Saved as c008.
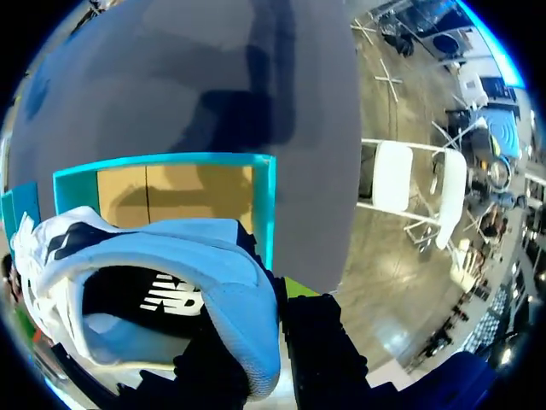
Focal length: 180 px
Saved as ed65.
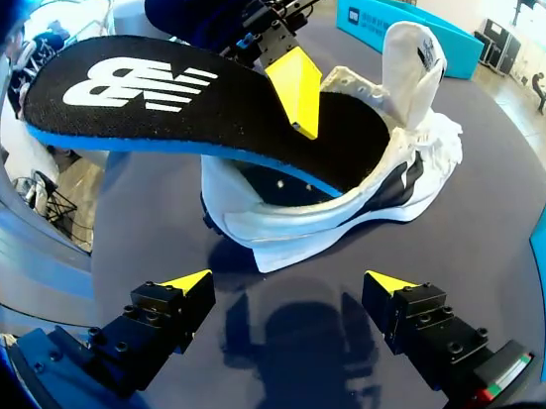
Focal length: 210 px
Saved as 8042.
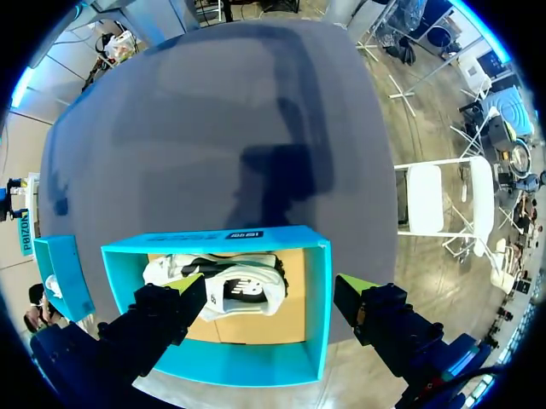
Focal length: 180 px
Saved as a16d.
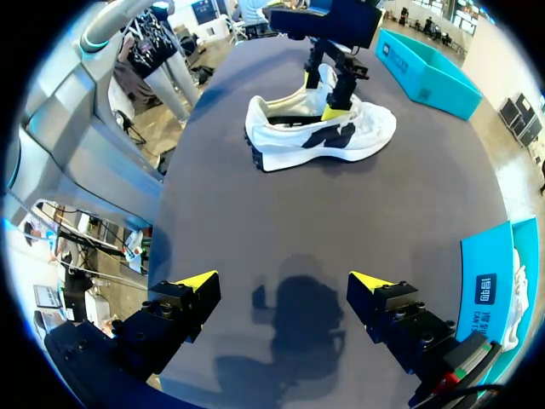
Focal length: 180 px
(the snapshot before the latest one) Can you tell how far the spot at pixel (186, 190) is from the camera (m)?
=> 0.343
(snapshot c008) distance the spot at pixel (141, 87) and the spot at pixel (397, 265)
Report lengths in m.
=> 2.458
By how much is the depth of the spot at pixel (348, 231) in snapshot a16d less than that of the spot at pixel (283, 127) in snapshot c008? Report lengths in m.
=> 0.053
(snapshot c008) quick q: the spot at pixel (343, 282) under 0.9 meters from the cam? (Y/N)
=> N
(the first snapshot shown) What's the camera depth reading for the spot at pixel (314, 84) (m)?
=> 0.307
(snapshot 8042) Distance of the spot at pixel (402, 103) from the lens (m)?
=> 1.125
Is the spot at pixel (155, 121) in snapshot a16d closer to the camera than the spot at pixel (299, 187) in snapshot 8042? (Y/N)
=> N
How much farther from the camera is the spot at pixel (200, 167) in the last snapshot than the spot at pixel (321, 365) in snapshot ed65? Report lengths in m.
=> 0.201
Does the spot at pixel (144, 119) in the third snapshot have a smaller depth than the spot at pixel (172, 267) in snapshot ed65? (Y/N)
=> N
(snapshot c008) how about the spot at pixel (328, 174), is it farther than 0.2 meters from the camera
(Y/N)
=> Y
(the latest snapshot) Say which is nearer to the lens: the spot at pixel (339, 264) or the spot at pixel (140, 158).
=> spot at pixel (339, 264)
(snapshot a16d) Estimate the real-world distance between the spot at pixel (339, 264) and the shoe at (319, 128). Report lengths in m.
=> 0.204
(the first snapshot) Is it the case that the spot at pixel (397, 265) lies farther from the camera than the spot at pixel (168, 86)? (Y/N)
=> Y
